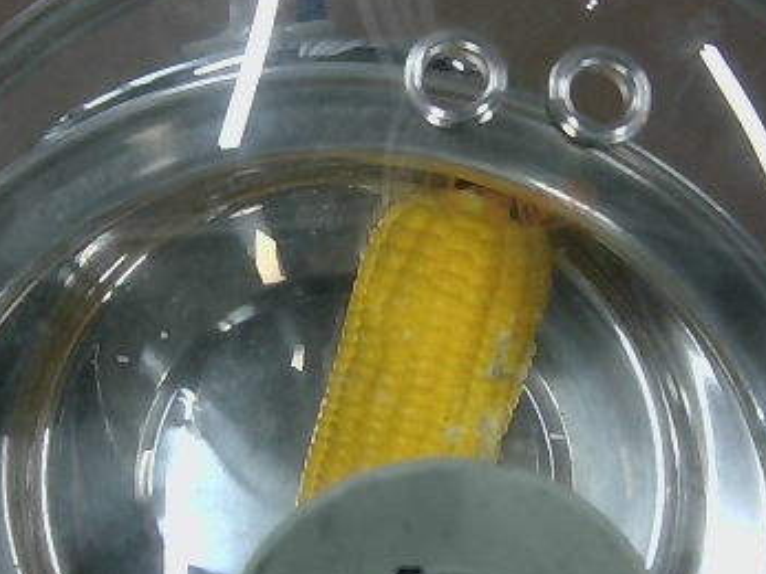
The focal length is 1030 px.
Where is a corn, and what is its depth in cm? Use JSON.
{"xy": [433, 347], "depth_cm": 25.9}
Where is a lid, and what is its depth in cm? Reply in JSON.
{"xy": [104, 235], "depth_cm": 21.9}
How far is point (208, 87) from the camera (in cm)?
19.9
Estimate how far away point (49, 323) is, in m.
0.230
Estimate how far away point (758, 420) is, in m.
0.235
